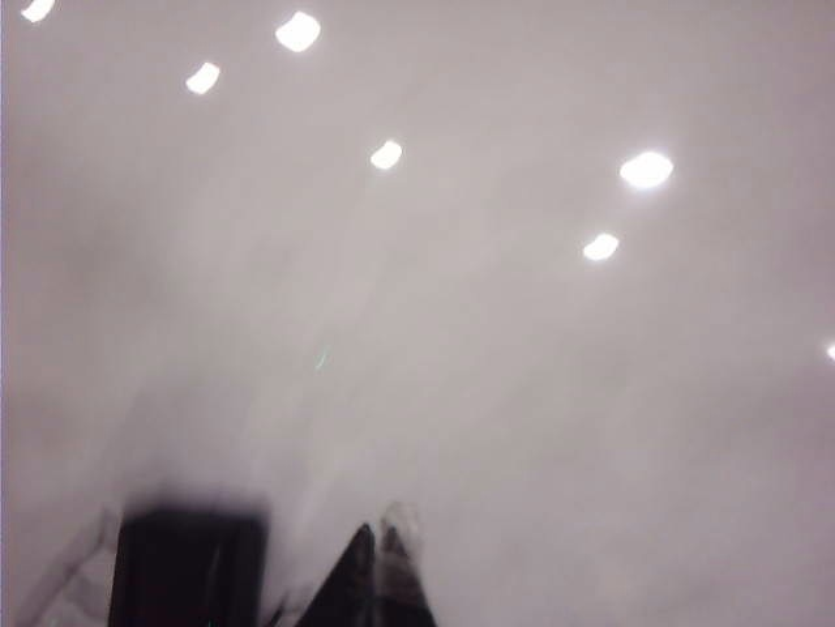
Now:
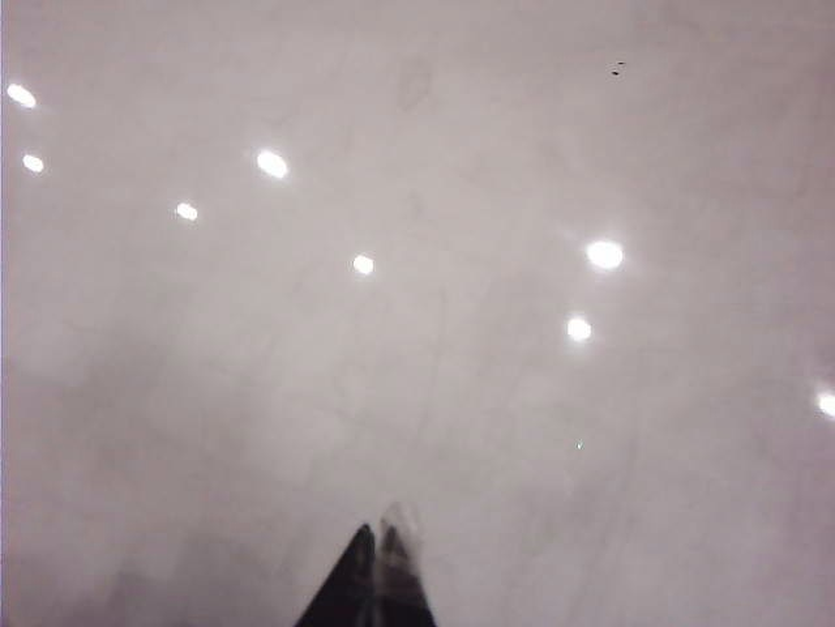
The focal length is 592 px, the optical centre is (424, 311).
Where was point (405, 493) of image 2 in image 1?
[537, 342]
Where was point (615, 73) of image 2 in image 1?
out of view
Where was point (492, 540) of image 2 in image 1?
[646, 411]
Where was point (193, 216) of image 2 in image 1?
out of view
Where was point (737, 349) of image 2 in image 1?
out of view
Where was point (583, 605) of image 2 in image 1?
[753, 501]
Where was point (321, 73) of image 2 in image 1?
out of view
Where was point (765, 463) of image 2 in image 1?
out of view
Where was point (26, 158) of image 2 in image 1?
out of view
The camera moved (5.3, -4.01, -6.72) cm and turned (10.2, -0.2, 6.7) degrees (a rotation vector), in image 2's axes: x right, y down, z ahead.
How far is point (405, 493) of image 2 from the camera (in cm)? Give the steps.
In image 1: (537, 342)
Lens distortion: small
Without the rotation = (537, 342) rotated by (-10.2, 0.2, -6.7) degrees = (551, 436)
Disparity in x = 551 - 405 = 146 px
Pixels from centre = 551 - 424 = 127 px
Depth = (focal length * move right - pixels from centre * move ahead) / disparity = (592 * 5.3 - 127 * (-6.72)) / 146 = (3137.6 - (-853.44)) / 146 = 3991.04 / 146 = 27.3 cm
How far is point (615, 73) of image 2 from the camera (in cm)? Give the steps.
In image 1: out of view, so can't triangulate
Depth by eye ≈ 31.7 cm
